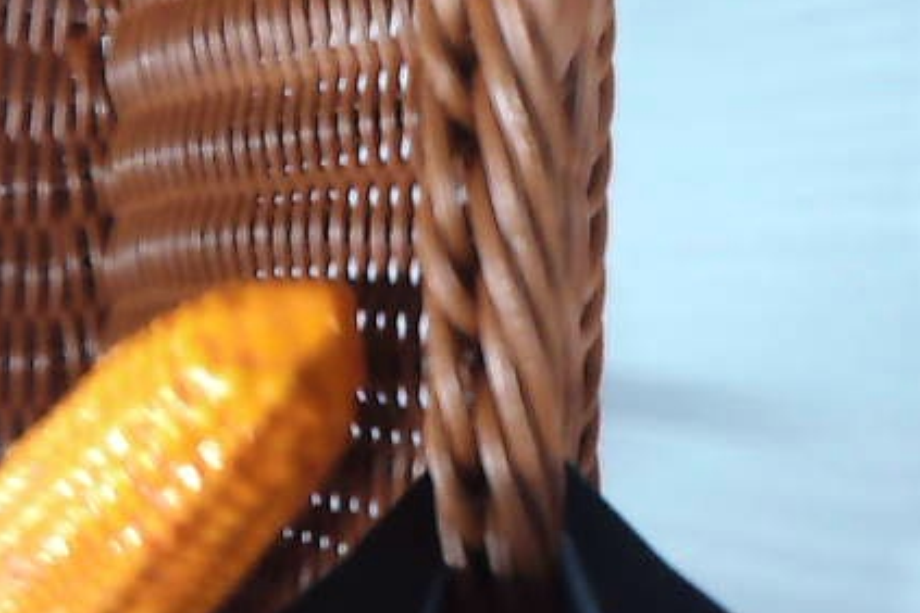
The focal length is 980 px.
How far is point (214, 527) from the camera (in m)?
0.169
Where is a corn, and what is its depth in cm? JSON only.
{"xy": [125, 494], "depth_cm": 16.7}
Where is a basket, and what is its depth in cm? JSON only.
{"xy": [225, 92], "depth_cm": 22.4}
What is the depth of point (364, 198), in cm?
19.8
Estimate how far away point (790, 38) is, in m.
0.310
